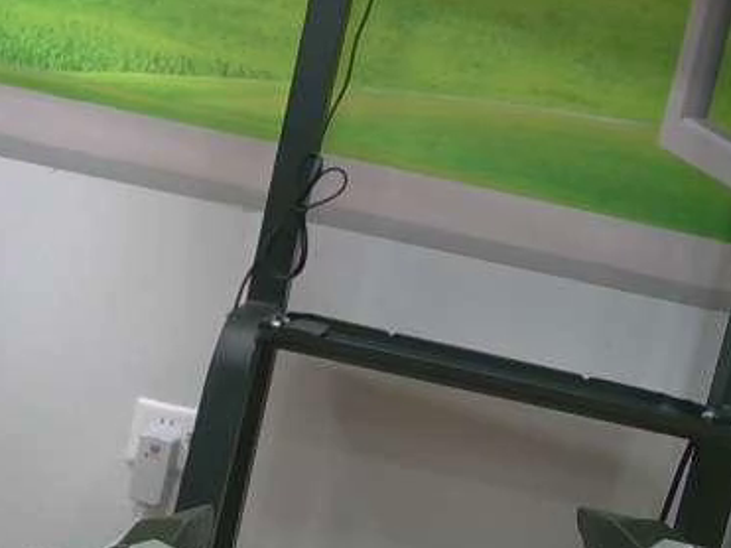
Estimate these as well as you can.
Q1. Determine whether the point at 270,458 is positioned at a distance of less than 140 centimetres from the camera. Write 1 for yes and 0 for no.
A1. 1

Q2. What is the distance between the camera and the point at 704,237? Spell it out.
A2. ninety-six centimetres

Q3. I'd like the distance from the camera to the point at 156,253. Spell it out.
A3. ninety-five centimetres

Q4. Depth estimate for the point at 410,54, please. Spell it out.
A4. ninety-five centimetres

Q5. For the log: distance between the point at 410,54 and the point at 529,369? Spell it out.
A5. forty centimetres

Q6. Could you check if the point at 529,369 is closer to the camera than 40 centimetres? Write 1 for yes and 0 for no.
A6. 0

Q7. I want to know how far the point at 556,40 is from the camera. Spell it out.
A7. ninety-five centimetres

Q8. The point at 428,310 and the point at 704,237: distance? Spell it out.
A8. thirty-five centimetres

